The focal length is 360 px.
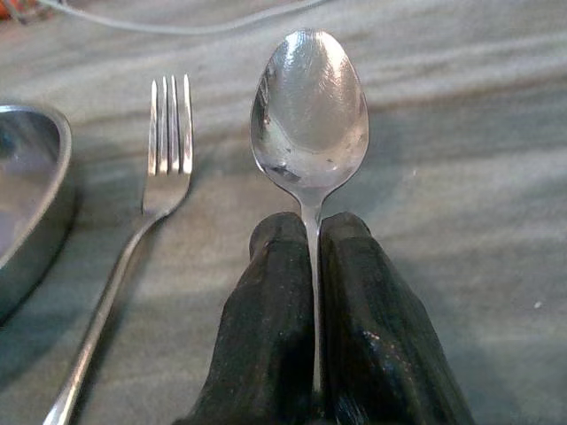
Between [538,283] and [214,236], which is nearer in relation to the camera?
[538,283]

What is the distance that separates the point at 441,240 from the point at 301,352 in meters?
0.066

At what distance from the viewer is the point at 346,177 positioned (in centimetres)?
11.5

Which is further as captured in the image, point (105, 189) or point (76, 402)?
point (105, 189)

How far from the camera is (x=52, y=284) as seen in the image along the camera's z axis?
13.0cm

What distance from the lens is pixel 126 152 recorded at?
171 mm

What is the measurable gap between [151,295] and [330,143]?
0.077m

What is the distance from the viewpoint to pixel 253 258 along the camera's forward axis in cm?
8.3

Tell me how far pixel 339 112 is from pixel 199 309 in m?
0.078

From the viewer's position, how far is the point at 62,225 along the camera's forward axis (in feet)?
0.454

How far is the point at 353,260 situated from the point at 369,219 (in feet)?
0.153

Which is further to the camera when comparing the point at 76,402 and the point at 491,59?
the point at 491,59

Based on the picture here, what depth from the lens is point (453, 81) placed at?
151 mm

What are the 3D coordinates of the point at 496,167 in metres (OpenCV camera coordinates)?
(0.071, -0.013, 0.118)

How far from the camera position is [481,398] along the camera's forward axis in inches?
3.17

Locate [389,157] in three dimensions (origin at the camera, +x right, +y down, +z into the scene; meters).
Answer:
(0.039, -0.019, 0.133)

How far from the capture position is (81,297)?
124 mm

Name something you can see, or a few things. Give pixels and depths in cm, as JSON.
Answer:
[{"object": "spoon", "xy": [309, 110], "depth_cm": 11.9}]
